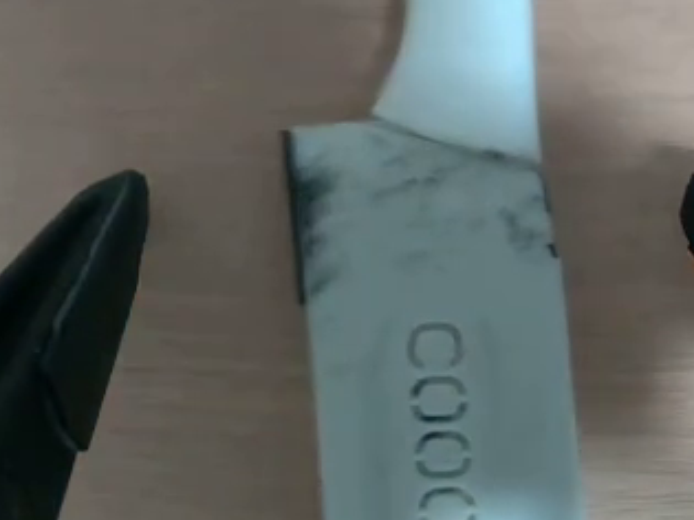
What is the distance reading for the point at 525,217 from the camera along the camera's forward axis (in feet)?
0.432

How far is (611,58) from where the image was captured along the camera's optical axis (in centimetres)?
15.5

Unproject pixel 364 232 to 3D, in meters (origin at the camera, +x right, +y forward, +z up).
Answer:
(0.003, 0.130, 0.005)

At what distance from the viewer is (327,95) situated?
0.152 meters

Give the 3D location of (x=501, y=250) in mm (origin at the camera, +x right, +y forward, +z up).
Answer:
(28, 131, 2)

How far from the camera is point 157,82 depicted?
0.154 metres

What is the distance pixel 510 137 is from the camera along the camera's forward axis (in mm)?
135

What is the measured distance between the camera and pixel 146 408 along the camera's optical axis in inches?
5.79

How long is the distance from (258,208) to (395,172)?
34 mm

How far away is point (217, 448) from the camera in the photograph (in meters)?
0.147

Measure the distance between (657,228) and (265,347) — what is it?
0.086 m

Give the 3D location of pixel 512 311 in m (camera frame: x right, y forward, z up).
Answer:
(0.030, 0.129, -0.009)

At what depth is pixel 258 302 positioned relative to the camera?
0.490ft

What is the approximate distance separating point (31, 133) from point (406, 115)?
0.262 ft

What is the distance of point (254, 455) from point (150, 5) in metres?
0.098

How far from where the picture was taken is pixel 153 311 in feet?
0.488

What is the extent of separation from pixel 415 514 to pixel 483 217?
0.176 feet

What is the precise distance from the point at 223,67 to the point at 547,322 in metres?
0.086
